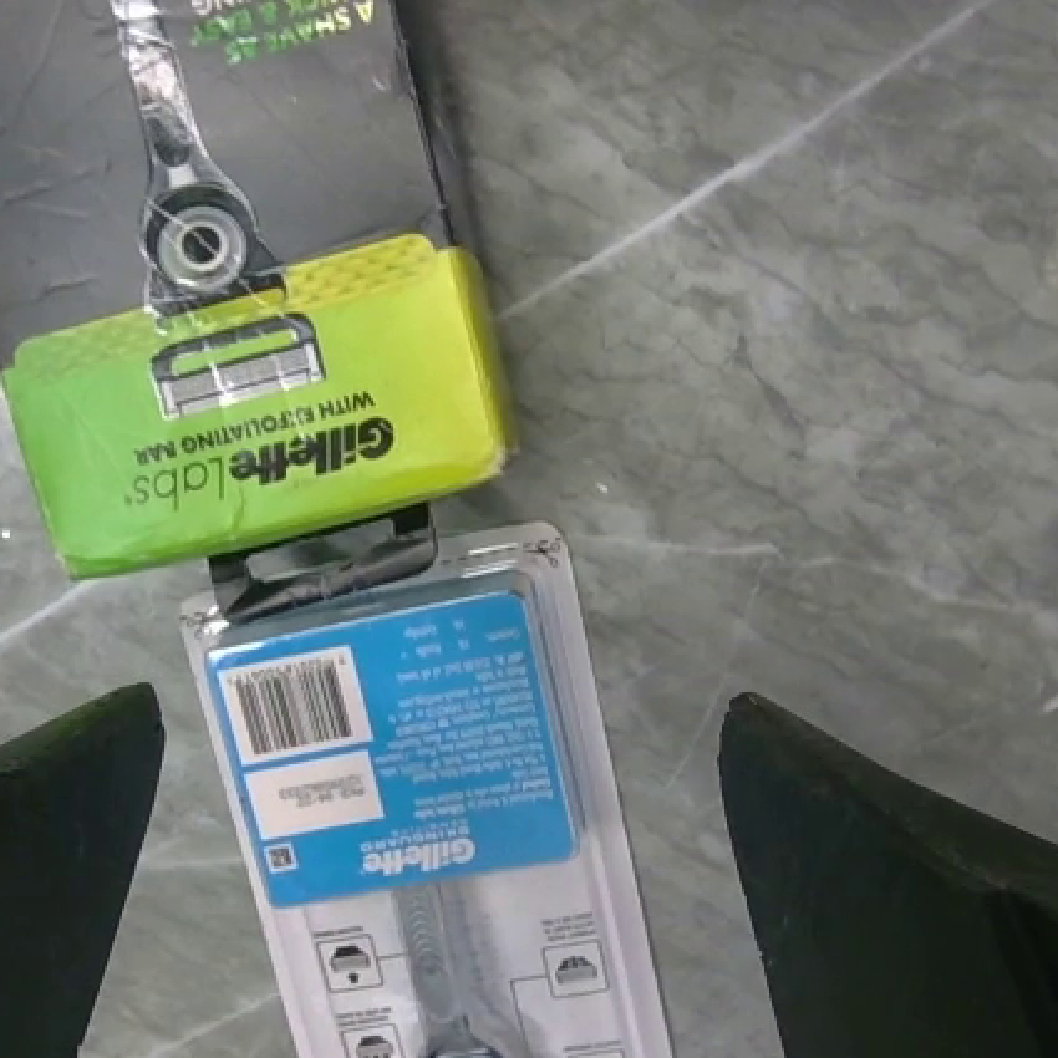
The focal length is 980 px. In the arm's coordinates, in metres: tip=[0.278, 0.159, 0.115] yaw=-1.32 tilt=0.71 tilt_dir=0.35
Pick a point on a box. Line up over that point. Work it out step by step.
Box: pixel (230, 287)
Where the gripper would land: (477, 610)
Offset right in the picture ~ -0.047 m
Offset up in the picture ~ 0.070 m
Picture right, in the arm's axes = (cos(yaw), sin(yaw)) = (cos(-1.32), sin(-1.32)) = (0.248, -0.969)
Picture up, in the arm's axes = (-sin(yaw), cos(yaw)) = (0.969, 0.248)
Move = offset right * picture right + offset up * picture up = -0.047 * (0.248, -0.969) + 0.070 * (0.969, 0.248) = (0.056, 0.063) m
Target = tip + move = (0.278, 0.159) + (0.056, 0.063) = (0.334, 0.222) m
Distance to move = sqrt(0.056**2 + 0.063**2) = 0.084 m
Already lined up (within 0.02 m)? 0.084 >= 0.02, so no
